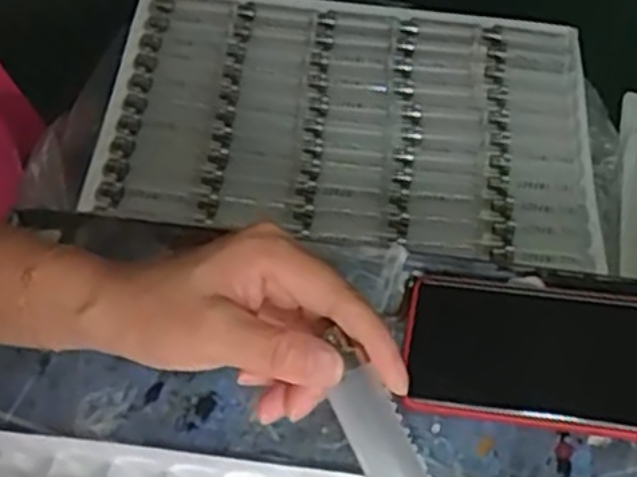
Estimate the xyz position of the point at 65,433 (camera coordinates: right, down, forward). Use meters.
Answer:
(-0.122, 0.094, 0.427)

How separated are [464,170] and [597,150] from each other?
0.153 m

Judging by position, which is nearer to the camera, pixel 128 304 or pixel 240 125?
pixel 128 304

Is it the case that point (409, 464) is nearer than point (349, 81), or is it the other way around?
point (409, 464)

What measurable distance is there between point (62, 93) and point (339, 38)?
4.921ft

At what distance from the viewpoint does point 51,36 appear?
221.4 cm

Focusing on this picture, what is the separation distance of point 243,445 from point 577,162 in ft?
1.722

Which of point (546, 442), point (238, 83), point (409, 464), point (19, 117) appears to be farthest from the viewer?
point (19, 117)

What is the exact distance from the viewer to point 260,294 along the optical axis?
33.3cm

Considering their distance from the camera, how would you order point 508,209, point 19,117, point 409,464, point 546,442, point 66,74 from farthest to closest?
point 66,74 → point 19,117 → point 508,209 → point 546,442 → point 409,464

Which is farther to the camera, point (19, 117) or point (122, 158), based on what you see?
point (19, 117)

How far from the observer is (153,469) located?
16.44 inches

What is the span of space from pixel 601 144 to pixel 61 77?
66.47 inches

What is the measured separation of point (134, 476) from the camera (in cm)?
41.8

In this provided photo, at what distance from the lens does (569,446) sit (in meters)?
0.423

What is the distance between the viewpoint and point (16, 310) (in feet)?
1.216

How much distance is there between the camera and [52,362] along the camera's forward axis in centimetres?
46.0

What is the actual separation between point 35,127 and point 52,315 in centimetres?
75.8

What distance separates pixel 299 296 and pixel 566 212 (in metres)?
0.512

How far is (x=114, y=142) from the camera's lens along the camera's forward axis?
81.4cm

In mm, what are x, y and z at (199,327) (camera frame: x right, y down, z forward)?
(-43, 32, 319)

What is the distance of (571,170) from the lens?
2.690 feet

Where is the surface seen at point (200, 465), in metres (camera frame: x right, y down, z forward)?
(-0.056, 0.108, 0.416)
